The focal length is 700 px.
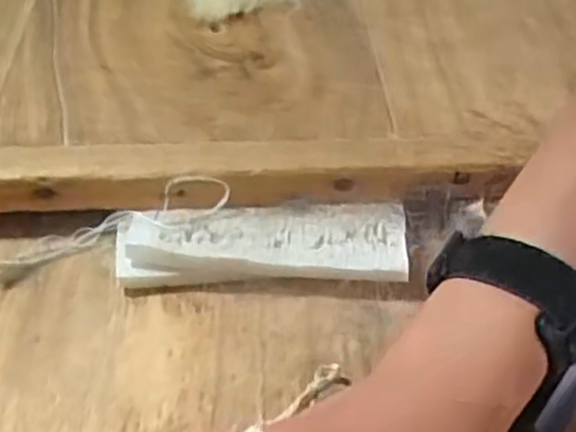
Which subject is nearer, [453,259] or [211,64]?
[453,259]

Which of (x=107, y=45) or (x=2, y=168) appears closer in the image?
(x=2, y=168)

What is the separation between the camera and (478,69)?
0.439 meters

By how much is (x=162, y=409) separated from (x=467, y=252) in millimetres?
153

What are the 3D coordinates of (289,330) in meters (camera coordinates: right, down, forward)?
(0.001, 0.058, 0.350)

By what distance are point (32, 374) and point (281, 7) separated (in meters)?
0.281

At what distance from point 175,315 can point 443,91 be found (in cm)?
20.2

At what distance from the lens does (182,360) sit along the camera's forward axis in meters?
0.334

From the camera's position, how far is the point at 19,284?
1.184ft

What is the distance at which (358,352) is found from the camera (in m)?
0.346

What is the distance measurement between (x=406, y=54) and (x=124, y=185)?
0.631 feet

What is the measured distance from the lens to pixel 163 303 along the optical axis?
0.356 meters

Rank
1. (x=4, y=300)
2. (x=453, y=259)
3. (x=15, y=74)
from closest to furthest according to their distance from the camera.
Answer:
(x=453, y=259)
(x=4, y=300)
(x=15, y=74)

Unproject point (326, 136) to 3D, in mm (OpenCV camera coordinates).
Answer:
(21, -44, 391)

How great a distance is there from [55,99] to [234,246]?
147mm

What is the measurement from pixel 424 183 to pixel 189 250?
0.425 feet

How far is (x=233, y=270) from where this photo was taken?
1.159 feet

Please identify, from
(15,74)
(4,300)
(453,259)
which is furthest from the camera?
(15,74)

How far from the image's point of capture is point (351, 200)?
1.257ft

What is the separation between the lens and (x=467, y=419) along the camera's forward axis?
0.777ft

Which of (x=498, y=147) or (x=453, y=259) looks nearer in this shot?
(x=453, y=259)

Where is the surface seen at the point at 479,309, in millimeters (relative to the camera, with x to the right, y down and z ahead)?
(70, 35, 260)

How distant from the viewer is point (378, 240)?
1.204 feet
